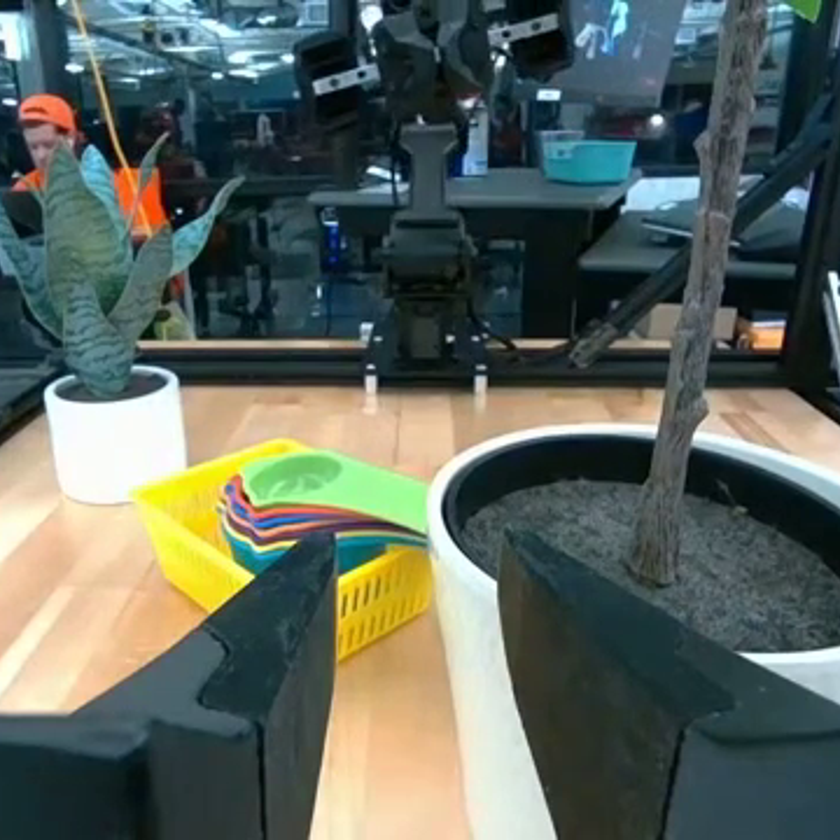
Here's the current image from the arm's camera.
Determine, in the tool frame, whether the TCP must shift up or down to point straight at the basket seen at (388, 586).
Shift down.
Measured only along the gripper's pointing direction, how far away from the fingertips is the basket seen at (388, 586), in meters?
About 0.220 meters, forward only.
